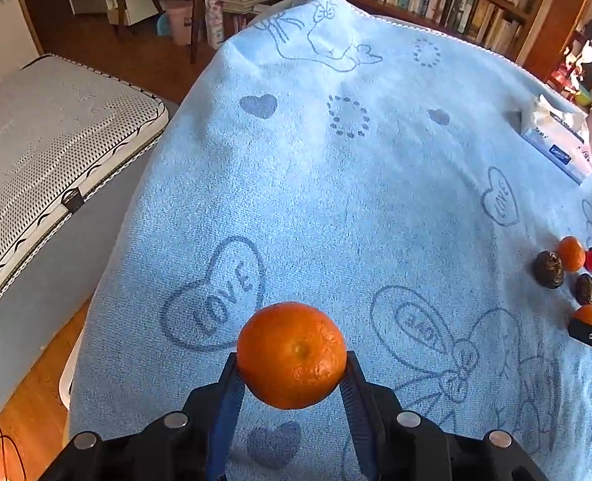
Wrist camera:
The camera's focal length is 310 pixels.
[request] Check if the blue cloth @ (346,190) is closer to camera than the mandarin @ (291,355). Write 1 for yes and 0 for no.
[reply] 0
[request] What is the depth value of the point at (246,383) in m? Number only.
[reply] 0.103
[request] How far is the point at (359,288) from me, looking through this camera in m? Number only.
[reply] 0.228
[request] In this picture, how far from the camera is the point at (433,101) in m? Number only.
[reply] 0.354
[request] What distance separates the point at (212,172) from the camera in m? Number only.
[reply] 0.222
